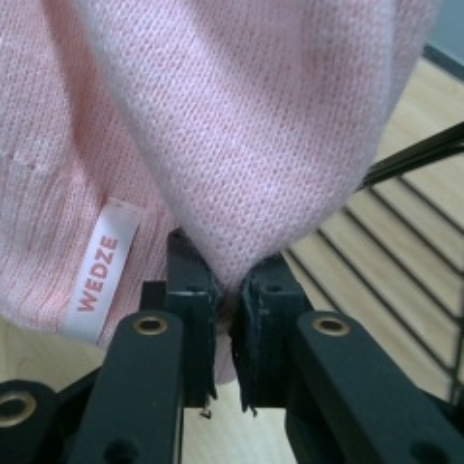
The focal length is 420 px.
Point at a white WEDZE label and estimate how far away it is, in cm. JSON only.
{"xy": [116, 223], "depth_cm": 12.1}
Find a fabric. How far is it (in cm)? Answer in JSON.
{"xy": [198, 109], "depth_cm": 8.5}
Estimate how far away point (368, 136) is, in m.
0.08
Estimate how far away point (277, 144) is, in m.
0.09
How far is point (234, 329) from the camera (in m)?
0.10
